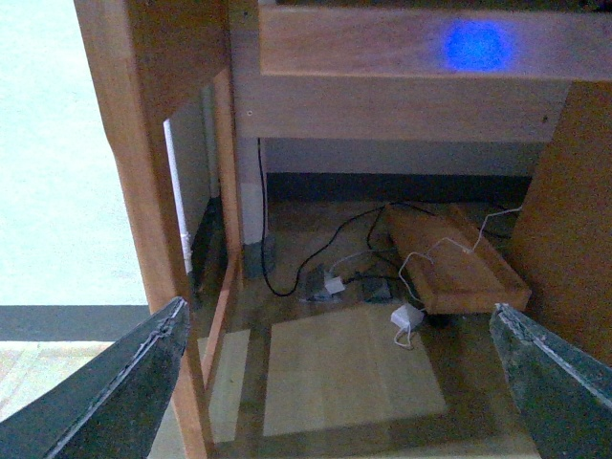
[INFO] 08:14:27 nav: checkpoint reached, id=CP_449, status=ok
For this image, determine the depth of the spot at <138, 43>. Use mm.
298
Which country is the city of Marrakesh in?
Marrakesh is in Morocco.
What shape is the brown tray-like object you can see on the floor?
Rectangular and shallow
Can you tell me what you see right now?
I see the space beneath a wooden desk, with cables, small plugs or adapters and a brown tray-like object on the floor, and my gripper's dark fingers at the lower corners.
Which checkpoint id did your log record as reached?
CP_449
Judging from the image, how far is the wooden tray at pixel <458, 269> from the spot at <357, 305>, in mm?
294
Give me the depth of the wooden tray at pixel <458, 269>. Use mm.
1023
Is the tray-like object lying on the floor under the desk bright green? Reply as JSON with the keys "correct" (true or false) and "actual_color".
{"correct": false, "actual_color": "brown"}
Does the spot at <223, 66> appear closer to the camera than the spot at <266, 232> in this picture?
Yes
